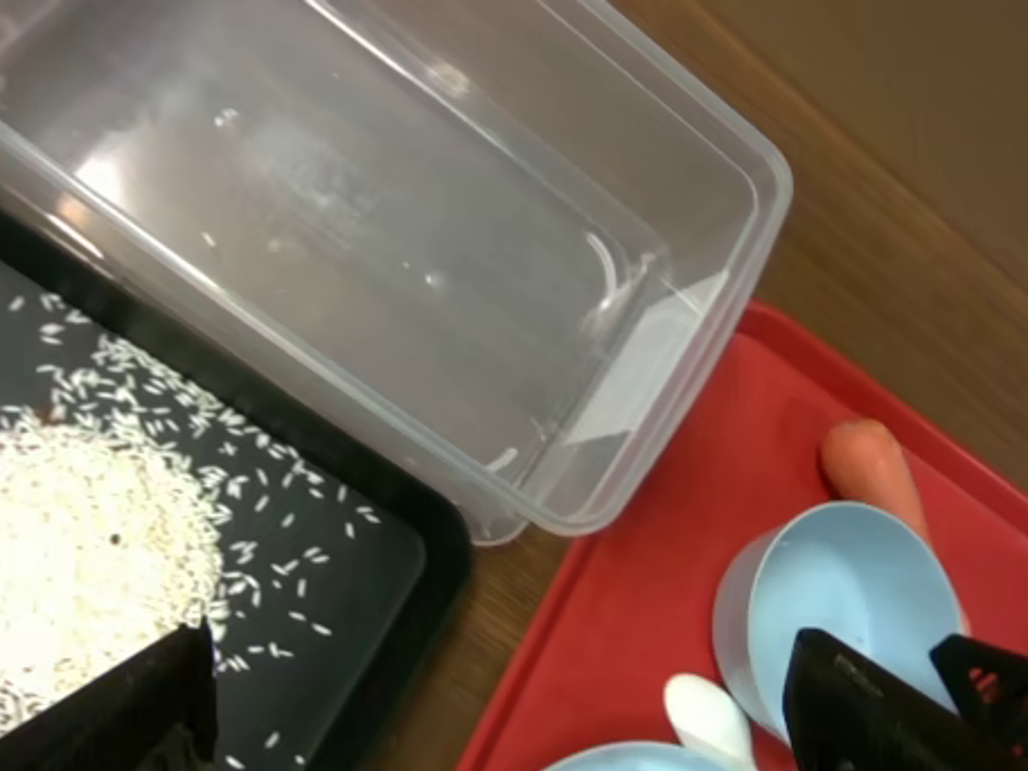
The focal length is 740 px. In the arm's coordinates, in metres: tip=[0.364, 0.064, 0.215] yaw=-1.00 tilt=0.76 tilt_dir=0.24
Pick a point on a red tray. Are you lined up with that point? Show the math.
Red tray: at (618, 634)
Where the gripper would land if it went straight down: (339, 616)
Gap right in the image ≈ 0.127 m
Gap up in the image ≈ -0.008 m
Image right, in the arm's axes = (cos(yaw), sin(yaw)) = (cos(-1.00), sin(-1.00)) = (0.540, -0.841)
Image up, in the arm's axes = (-sin(yaw), cos(yaw)) = (0.841, 0.540)
Move = gap right · image right + gap up · image up = 0.127 · (0.540, -0.841) + (-0.008) · (0.841, 0.540) = (0.062, -0.111) m
New position = tip + move = (0.364, 0.064) + (0.062, -0.111) = (0.426, -0.047) m
Length of the move = √(0.062² + (-0.111)²) = 0.127 m
Lined up (within 0.02 m)? 0.127 ≥ 0.02, so no
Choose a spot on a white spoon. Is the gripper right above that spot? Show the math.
White spoon: at (709, 720)
Where the gripper would land if it went straight down: (339, 616)
Gap right in the image ≈ 0.168 m
Gap up in the image ≈ -0.045 m
Image right, in the arm's axes = (cos(yaw), sin(yaw)) = (cos(-1.00), sin(-1.00)) = (0.540, -0.841)
Image up, in the arm's axes = (-sin(yaw), cos(yaw)) = (0.841, 0.540)
Move = gap right · image right + gap up · image up = 0.168 · (0.540, -0.841) + (-0.045) · (0.841, 0.540) = (0.053, -0.166) m
New position = tip + move = (0.364, 0.064) + (0.053, -0.166) = (0.417, -0.102) m
Length of the move = √(0.053² + (-0.166)²) = 0.174 m
Lined up (within 0.02 m)? 0.174 ≥ 0.02, so no
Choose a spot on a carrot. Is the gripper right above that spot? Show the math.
Carrot: at (862, 458)
Where the gripper would land if it went straight down: (339, 616)
Gap right in the image ≈ 0.247 m
Gap up in the image ≈ 0.077 m
Image right, in the arm's axes = (cos(yaw), sin(yaw)) = (cos(-1.00), sin(-1.00)) = (0.540, -0.841)
Image up, in the arm's axes = (-sin(yaw), cos(yaw)) = (0.841, 0.540)
Move = gap right · image right + gap up · image up = 0.247 · (0.540, -0.841) + 0.077 · (0.841, 0.540) = (0.198, -0.166) m
New position = tip + move = (0.364, 0.064) + (0.198, -0.166) = (0.562, -0.102) m
Length of the move = √(0.198² + (-0.166)²) = 0.258 m
Lined up (within 0.02 m)? 0.258 ≥ 0.02, so no
